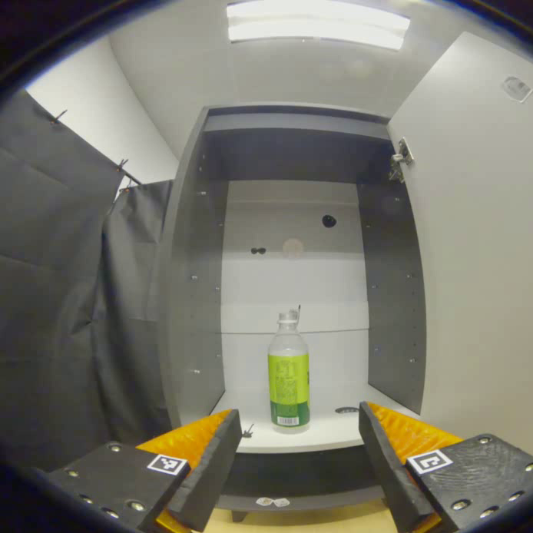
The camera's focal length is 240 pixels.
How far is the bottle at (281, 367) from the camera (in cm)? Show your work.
Real size: about 6.3 cm
Edge pixels: (267, 368), (309, 367)
Size in the image = sqrt((309 - 267)^2 + (368 - 367)^2) = 42 px
Depth = focal length * real size / size in the image = 240 * 6.3 / 42 = 36.0 cm
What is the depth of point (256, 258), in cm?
60.8
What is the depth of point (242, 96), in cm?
171.8
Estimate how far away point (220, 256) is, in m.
0.584
